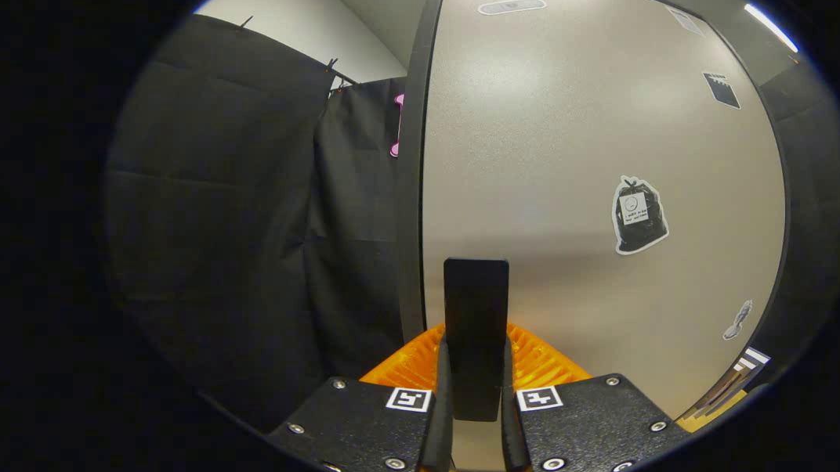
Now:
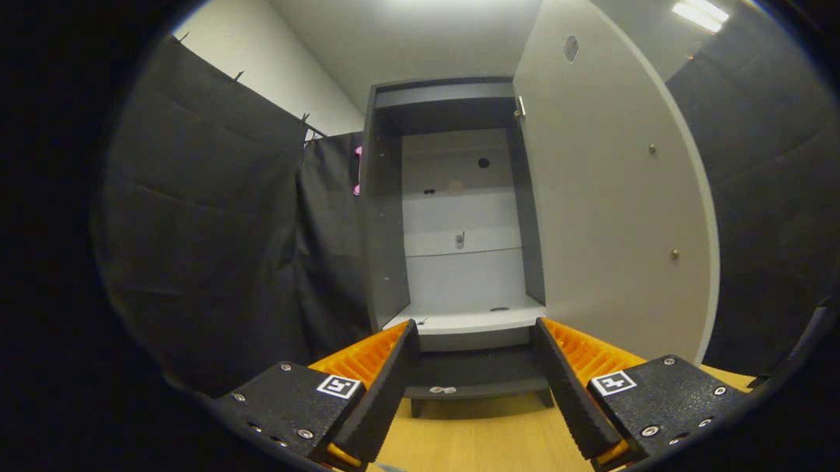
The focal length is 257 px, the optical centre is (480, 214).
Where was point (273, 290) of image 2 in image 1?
[280, 280]
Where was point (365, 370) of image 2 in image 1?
on the gripper
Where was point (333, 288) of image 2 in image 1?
[354, 279]
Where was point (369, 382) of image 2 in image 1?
on the gripper
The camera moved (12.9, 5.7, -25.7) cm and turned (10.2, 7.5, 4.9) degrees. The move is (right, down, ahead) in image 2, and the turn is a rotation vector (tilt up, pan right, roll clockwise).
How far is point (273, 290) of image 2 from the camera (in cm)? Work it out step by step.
In image 1: (280, 280)
Lens distortion: too large to triangulate
Depth by eye ≈ 73.6 cm
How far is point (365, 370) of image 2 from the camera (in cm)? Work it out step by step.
In image 1: it moves with the camera, so can't triangulate
Depth by eye ≈ 8.4 cm
